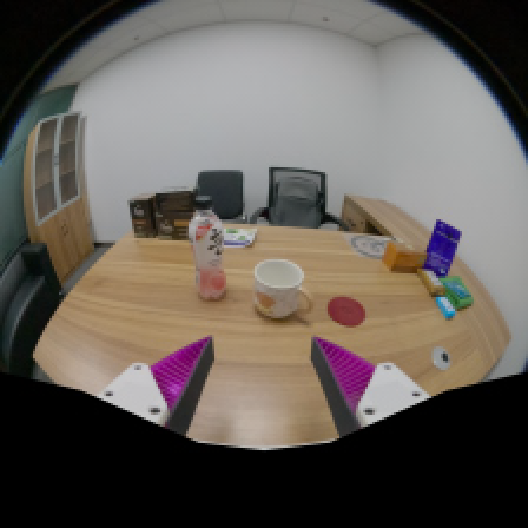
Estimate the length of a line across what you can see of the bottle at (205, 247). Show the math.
Real size ~ 5.1 cm
Edges: (194, 248), (223, 246)
Size in the image = sqrt((223 - 194)**2 + (248 - 246)**2) = 29 px
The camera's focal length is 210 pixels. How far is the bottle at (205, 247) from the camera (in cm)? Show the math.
Depth = focal length * real size / size in the image = 210 * 5.1 / 29 = 36.9 cm
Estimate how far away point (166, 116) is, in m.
1.329
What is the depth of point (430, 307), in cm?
41.6
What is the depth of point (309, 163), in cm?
162.6
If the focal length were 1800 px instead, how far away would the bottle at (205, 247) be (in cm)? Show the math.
Depth = focal length * real size / size in the image = 1800 * 5.1 / 29 = 316.6 cm
